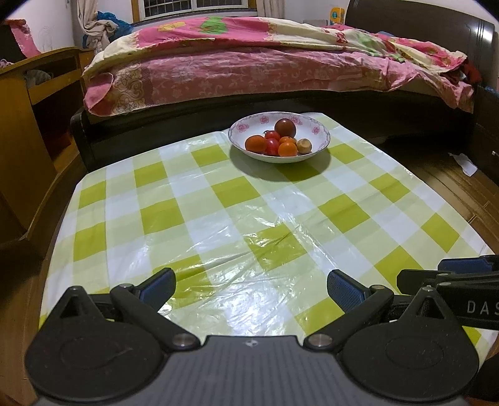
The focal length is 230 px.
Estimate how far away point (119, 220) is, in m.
0.29
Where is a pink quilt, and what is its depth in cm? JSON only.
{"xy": [249, 62], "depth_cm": 42.0}
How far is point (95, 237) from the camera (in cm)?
27.2
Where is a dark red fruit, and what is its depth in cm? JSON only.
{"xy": [284, 127], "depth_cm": 40.1}
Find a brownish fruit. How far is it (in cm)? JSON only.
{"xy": [304, 145], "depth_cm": 37.2}
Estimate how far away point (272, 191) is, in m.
0.34
